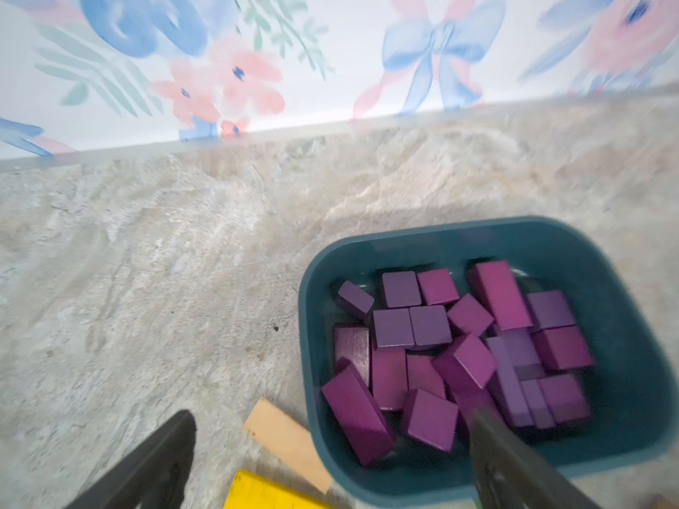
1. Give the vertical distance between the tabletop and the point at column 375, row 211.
0.0 centimetres
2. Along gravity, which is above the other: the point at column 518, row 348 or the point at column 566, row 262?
the point at column 566, row 262
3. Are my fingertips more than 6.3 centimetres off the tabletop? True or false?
true
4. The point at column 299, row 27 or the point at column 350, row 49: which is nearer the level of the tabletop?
the point at column 350, row 49
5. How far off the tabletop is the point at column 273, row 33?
9.1 centimetres
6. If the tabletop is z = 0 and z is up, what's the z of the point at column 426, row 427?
4.4 centimetres
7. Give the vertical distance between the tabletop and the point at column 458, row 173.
0.0 centimetres
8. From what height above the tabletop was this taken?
25.9 centimetres
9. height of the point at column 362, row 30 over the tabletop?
8.7 centimetres
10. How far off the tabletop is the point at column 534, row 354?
1.9 centimetres
